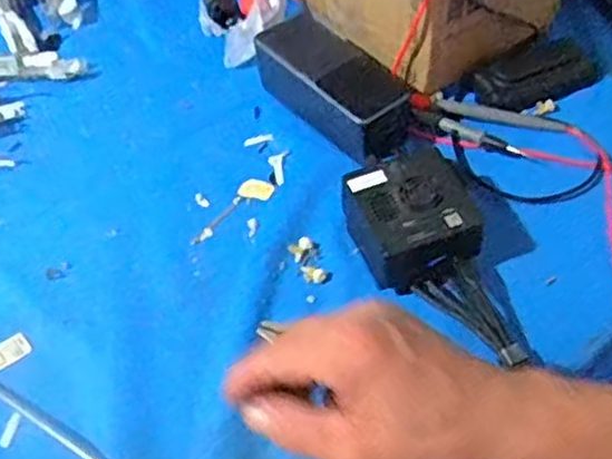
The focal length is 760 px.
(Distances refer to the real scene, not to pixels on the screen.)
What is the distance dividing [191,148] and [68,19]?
195 mm

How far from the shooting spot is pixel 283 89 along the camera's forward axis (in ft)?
2.057

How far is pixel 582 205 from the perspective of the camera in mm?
534

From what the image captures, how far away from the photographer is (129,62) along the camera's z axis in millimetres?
673

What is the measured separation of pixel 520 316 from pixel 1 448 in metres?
0.322

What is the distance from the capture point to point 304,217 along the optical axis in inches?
21.76

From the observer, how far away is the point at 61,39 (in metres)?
0.695

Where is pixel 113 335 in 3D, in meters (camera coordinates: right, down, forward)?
(-0.120, 0.070, 0.513)

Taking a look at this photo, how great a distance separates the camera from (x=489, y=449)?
31.5 cm

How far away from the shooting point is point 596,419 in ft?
1.042

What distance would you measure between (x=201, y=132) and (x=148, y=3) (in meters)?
0.171

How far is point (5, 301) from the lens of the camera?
21.19 inches

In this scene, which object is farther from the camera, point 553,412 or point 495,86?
point 495,86

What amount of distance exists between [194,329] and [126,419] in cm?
7.2

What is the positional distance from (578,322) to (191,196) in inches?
11.47

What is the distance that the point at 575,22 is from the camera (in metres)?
0.647

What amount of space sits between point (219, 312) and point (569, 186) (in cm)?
26.8

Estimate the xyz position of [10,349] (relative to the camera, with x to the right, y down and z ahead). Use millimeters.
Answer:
(-180, 77, 509)

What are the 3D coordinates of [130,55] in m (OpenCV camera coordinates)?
(-0.140, -0.144, 0.679)
